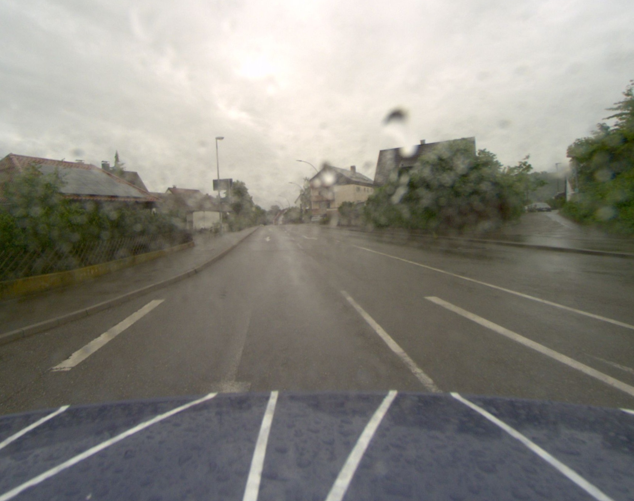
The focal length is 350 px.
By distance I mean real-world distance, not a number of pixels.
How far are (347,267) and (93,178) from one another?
15657 millimetres

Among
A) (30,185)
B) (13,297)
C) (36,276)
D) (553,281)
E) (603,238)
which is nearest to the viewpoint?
(13,297)

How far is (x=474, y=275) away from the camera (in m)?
9.37

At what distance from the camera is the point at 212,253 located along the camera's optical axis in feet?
45.5

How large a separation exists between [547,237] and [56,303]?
18.8 metres

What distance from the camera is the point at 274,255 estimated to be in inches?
554

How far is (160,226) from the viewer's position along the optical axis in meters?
13.0

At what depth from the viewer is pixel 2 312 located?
5.93 meters

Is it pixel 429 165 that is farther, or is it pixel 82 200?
pixel 429 165

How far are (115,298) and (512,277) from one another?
8.99 meters

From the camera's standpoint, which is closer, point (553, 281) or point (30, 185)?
point (553, 281)

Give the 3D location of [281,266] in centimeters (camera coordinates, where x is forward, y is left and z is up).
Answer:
(1119, 120, -47)

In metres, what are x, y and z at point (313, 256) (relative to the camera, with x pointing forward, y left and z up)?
(13.61, 0.21, -0.19)

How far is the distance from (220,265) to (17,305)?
5918mm

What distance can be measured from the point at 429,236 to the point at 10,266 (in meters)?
18.4

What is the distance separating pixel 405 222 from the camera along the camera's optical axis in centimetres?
2577

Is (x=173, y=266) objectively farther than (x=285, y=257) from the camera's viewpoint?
No

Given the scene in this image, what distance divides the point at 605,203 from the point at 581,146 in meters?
11.6

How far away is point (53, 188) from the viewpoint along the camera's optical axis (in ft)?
34.9

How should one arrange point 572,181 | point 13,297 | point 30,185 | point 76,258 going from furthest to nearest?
point 572,181 → point 30,185 → point 76,258 → point 13,297

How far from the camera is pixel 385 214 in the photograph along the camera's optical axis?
2903cm

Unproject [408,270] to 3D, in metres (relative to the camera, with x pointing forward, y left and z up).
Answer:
(10.14, -2.44, -0.50)

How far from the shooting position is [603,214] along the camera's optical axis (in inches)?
666
